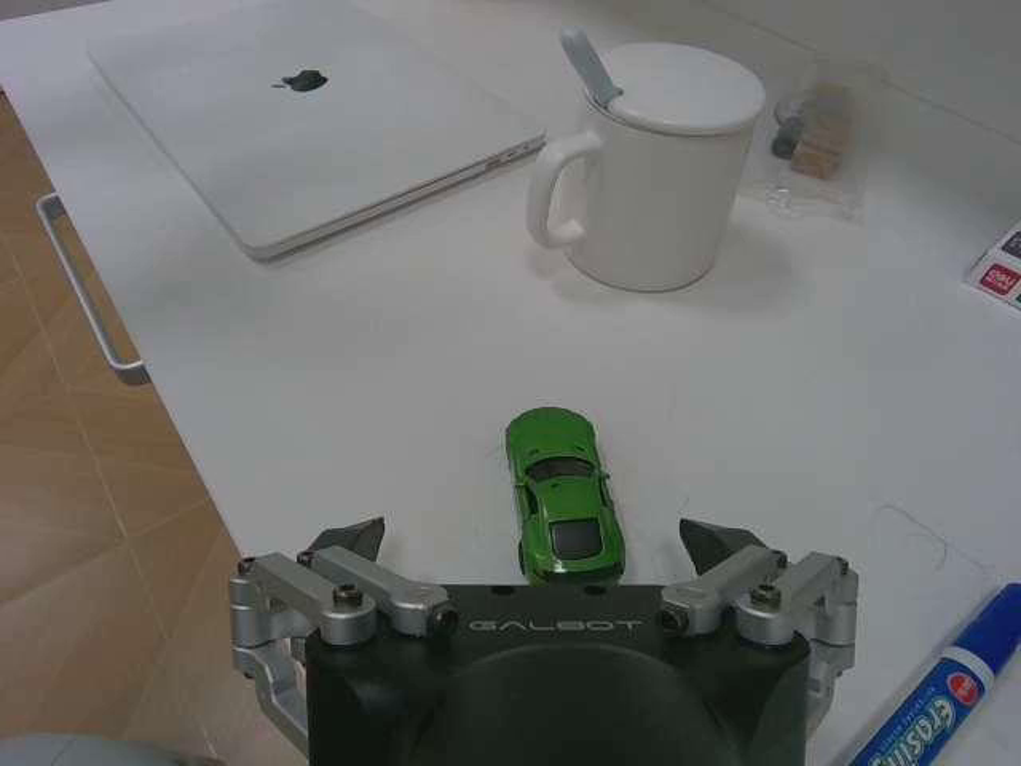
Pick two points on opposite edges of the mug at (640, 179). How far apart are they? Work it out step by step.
Physical span ~ 12.5 cm
Endpoints: (618, 288), (668, 43)
Span in the image = sqrt((668 - 618)**2 + (288 - 43)**2) = 250 px
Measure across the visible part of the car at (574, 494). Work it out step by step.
Physical span ~ 3.6 cm
Endpoints: (518, 502), (610, 490)
Span in the image = sqrt((610 - 518)**2 + (502 - 490)**2) = 93 px
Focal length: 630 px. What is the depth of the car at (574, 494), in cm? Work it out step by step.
Depth = focal length * physical span / span in the image = 630 * 3.6 / 93 = 24.4 cm
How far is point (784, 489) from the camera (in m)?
0.27
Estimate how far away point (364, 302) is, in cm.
32.8
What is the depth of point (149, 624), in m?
0.95
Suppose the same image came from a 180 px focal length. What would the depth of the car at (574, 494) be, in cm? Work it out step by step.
Depth = focal length * physical span / span in the image = 180 * 3.6 / 93 = 7.0 cm
